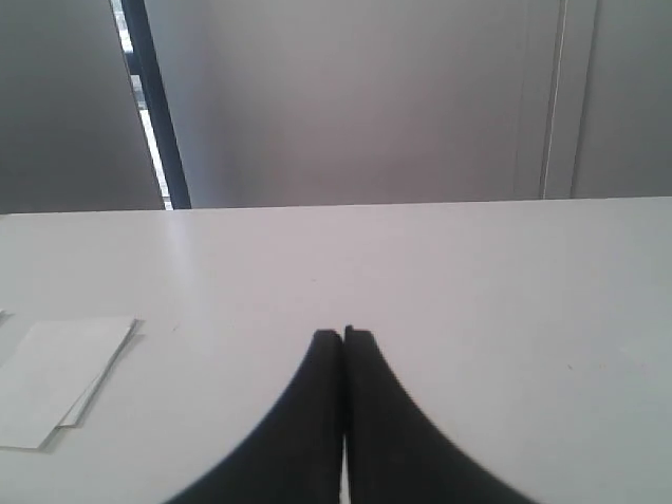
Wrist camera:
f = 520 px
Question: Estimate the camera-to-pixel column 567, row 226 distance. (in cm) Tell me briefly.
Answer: It's 67.8 cm away.

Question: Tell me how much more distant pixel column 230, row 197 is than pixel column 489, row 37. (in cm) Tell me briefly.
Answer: Something like 19.2 cm.

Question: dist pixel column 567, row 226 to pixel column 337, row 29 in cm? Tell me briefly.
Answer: 51.1 cm or so.

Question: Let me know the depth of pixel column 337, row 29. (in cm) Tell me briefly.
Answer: 89.4 cm from the camera.

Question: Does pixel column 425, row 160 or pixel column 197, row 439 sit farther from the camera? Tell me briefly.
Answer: Probably pixel column 425, row 160.

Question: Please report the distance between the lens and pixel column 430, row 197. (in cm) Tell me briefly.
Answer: Pixel column 430, row 197 sits about 102.7 cm away.

